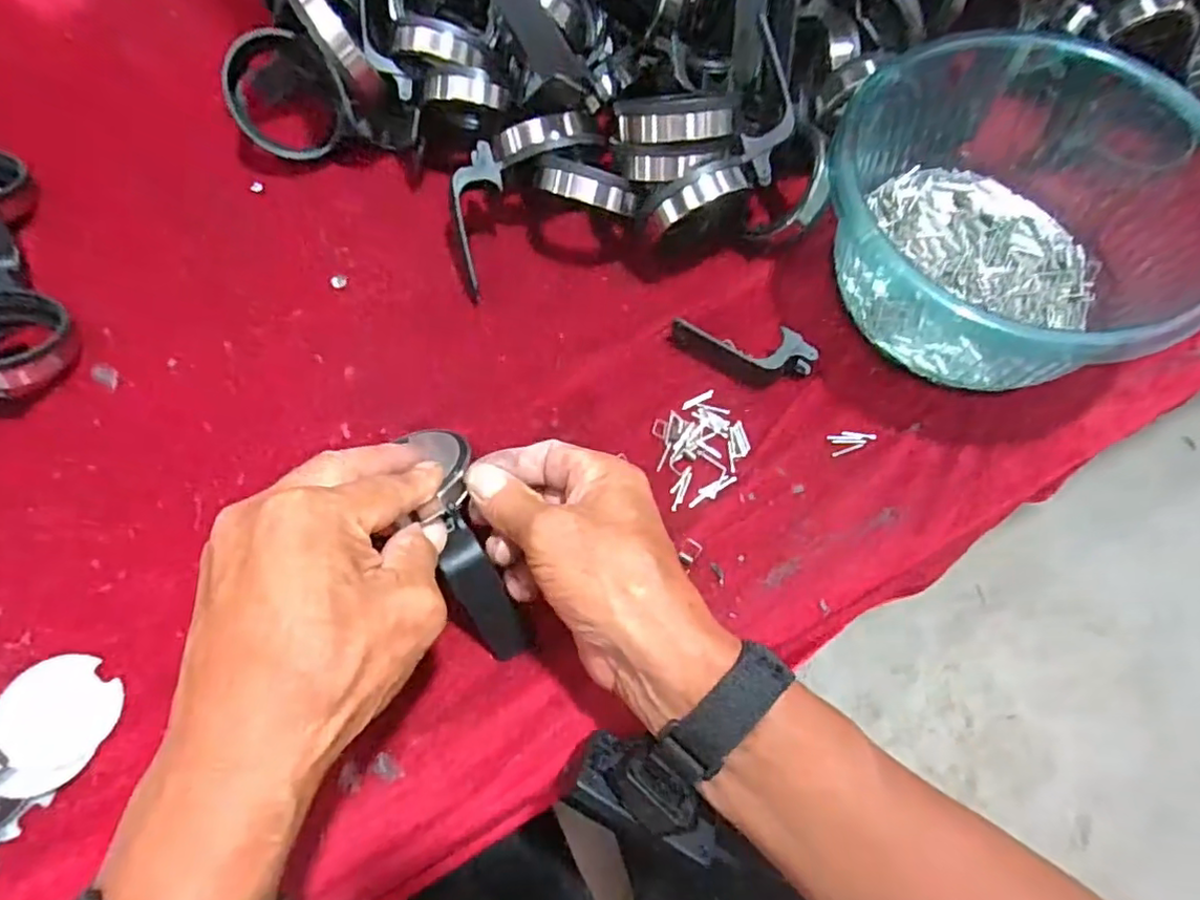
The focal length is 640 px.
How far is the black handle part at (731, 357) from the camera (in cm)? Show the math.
Endpoints: (674, 345), (819, 356)
True size ≈ 8.9 cm
Size in pixels = √((819 − 674)² + (356 − 345)²) = 145 px
Depth = focal length × true size ÷ size in pixels = 640 × 8.9 ÷ 145 = 39.3 cm
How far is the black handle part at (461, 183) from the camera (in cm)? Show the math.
Endpoints: (493, 151), (465, 288)
True size ≈ 8.7 cm
Size in pixels = √((493 − 465)² + (288 − 151)²) = 140 px
Depth = focal length × true size ÷ size in pixels = 640 × 8.7 ÷ 140 = 39.8 cm
